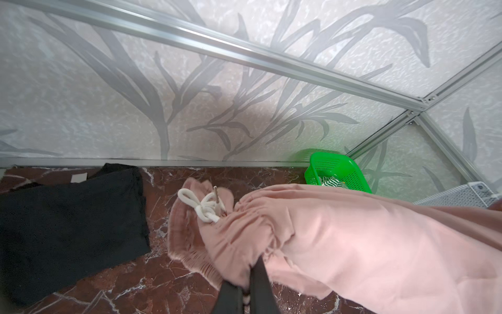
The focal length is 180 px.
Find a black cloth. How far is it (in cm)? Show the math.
Pixel: (74, 229)
Edge pixels: (58, 184), (84, 276)
Apparent size = √((84 − 58)² + (276 − 184)²) = 96 px
True size ≈ 19.5 cm
Distance = focal length × true size / apparent size = 180 × 19.5 / 96 = 36.6 cm
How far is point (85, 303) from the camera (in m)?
0.354
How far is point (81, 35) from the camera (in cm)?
27.5
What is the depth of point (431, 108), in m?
0.602
